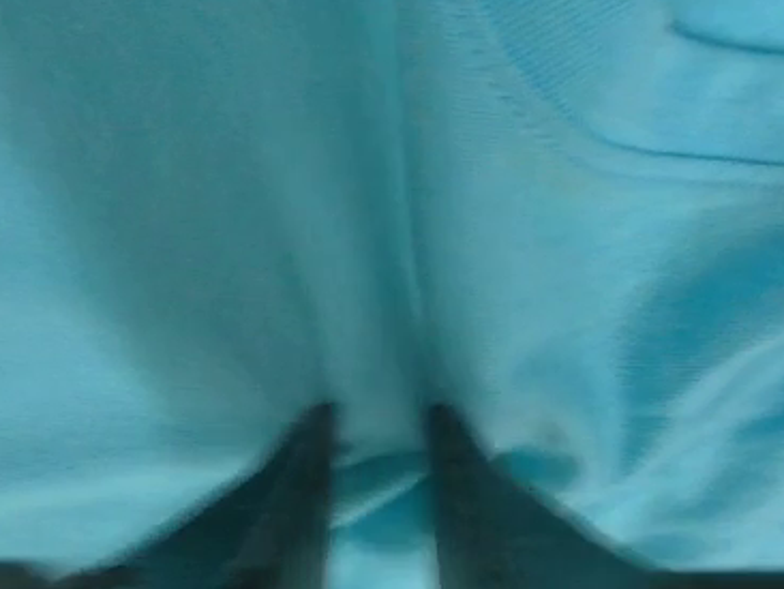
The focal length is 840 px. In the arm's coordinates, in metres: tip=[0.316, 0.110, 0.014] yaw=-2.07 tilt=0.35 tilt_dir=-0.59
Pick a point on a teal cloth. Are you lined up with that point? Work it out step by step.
Teal cloth: pixel (129, 131)
Where the gripper would land: (377, 417)
Gap right in the picture: about -0.035 m
Gap up in the picture: about 0.054 m
Picture right, in the arm's axes = (cos(yaw), sin(yaw)) = (cos(-2.07), sin(-2.07)) = (-0.479, -0.878)
Picture up, in the arm's axes = (-sin(yaw), cos(yaw)) = (0.878, -0.479)
Move = gap right * picture right + gap up * picture up = -0.035 * (-0.479, -0.878) + 0.054 * (0.878, -0.479) = (0.064, 0.005) m
New position = tip + move = (0.316, 0.110) + (0.064, 0.005) = (0.380, 0.115) m
Length of the move = sqrt(0.064^2 + 0.005^2) = 0.064 m
Lined up (within 0.02 m)? 0.064 >= 0.02, so no
